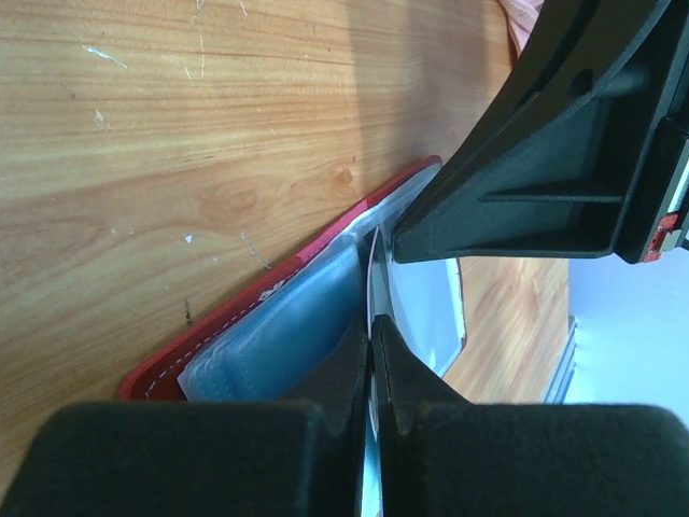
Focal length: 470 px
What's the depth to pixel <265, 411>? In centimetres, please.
3.4

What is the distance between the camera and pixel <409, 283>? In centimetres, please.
19.0

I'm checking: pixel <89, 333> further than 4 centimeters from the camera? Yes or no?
Yes

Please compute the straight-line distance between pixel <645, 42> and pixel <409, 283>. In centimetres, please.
11.3

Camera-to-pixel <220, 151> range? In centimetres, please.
11.6

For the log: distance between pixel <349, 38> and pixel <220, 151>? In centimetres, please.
6.9

